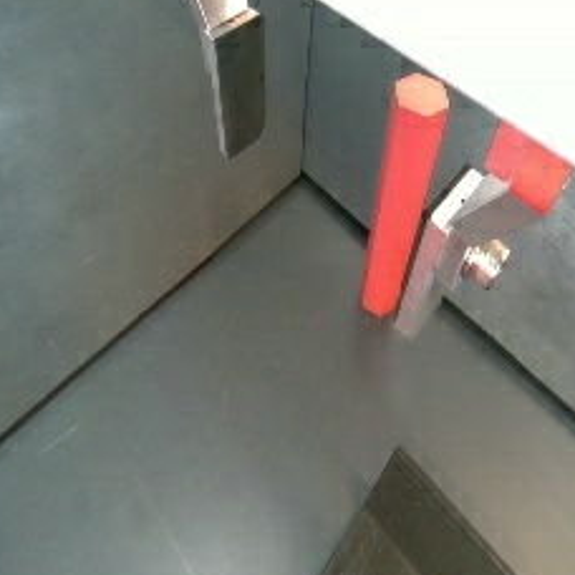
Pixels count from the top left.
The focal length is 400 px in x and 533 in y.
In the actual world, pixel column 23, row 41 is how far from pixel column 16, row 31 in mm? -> 6
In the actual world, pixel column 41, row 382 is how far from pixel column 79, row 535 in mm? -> 93
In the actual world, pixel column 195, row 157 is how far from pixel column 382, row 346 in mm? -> 204
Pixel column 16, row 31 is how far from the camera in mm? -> 285
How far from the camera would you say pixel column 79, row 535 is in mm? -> 263
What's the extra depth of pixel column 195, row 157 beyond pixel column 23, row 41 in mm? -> 66
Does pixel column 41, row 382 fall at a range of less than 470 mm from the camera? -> yes
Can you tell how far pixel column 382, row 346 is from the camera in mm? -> 326
